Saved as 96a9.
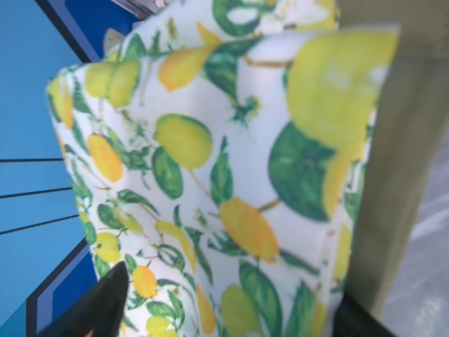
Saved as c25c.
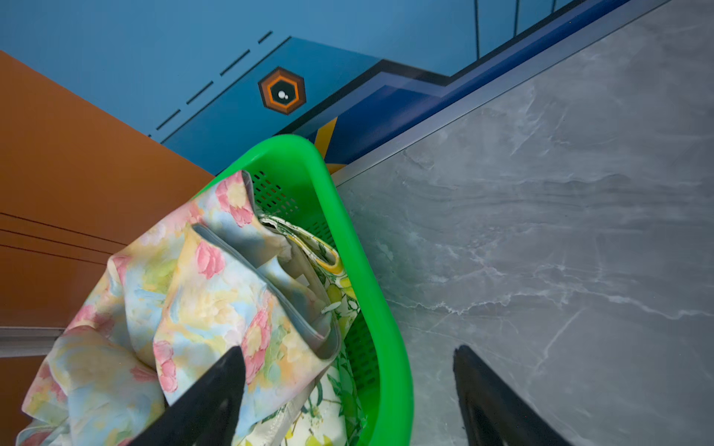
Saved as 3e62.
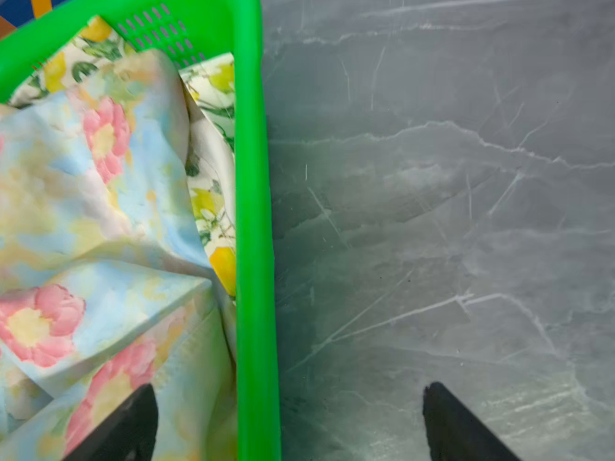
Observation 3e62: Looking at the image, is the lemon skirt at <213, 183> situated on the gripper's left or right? left
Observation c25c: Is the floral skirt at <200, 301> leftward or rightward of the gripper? left
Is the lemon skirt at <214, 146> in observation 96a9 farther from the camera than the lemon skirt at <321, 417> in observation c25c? no
